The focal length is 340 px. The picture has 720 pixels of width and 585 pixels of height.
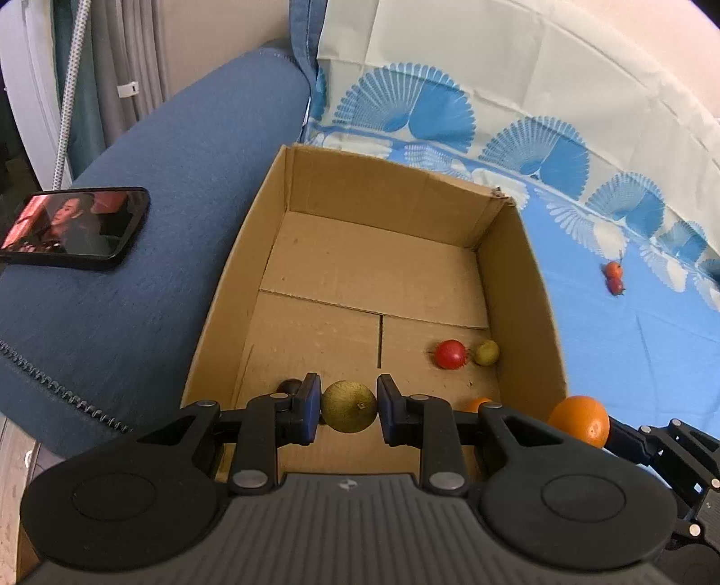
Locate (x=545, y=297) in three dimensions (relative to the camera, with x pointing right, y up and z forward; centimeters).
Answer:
(18.3, 0.4, 27.8)

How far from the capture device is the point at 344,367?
1.033ft

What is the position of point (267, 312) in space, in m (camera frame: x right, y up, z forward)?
(-0.084, -0.011, 0.332)

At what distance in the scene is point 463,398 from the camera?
31.5 cm

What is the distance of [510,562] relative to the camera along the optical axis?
0.037 metres

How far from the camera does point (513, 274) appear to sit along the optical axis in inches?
13.30

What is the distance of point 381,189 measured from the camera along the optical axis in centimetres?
37.8

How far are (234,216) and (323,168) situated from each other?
12.0 cm

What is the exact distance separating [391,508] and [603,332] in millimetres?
549

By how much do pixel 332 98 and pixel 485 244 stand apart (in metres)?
0.382

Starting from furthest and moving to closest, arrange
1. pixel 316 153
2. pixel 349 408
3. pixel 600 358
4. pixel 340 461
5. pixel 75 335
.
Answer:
pixel 600 358 > pixel 316 153 > pixel 340 461 > pixel 75 335 > pixel 349 408

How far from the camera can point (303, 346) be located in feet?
1.046

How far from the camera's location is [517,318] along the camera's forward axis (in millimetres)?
317

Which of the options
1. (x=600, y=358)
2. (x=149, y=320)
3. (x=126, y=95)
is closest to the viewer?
(x=149, y=320)

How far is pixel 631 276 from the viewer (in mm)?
515

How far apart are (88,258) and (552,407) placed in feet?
1.213

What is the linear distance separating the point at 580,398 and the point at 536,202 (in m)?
0.555

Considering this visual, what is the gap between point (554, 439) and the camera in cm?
6.6

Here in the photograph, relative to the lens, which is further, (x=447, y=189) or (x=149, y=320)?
(x=447, y=189)

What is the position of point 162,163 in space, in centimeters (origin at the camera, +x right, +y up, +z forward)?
(-17.7, 12.9, 26.0)

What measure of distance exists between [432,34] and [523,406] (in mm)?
587

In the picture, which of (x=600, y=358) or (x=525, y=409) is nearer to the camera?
(x=525, y=409)

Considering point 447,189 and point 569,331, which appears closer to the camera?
point 447,189
